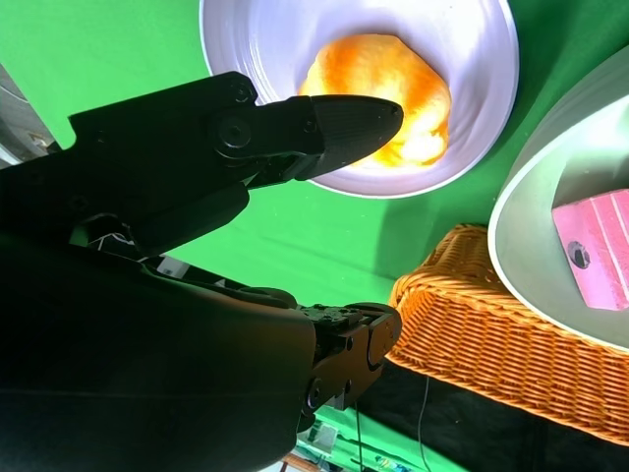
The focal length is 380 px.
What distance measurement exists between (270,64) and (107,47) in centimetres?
14.8

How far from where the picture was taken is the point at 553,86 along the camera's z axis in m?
0.210

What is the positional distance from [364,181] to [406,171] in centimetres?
3.8

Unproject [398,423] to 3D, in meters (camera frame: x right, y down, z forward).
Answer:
(0.172, 0.423, 0.844)

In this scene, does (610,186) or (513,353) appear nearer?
(610,186)

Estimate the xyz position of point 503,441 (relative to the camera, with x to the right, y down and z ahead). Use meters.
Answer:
(0.397, 0.450, 0.817)

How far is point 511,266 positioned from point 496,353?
0.208m

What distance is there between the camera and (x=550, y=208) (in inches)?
9.66

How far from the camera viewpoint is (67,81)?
35.6 cm

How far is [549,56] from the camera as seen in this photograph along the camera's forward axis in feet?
0.659

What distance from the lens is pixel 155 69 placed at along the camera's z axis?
30.6cm

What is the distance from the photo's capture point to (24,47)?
13.36 inches

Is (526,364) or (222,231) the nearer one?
(526,364)

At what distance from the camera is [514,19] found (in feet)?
0.641

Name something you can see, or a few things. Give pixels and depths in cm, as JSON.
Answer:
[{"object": "plate", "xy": [472, 129], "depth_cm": 24.0}, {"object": "roll", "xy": [393, 83], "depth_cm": 21.5}]

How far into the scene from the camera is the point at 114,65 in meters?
0.319

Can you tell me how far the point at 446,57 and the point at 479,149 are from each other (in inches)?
2.38

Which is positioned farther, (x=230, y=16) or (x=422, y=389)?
(x=422, y=389)
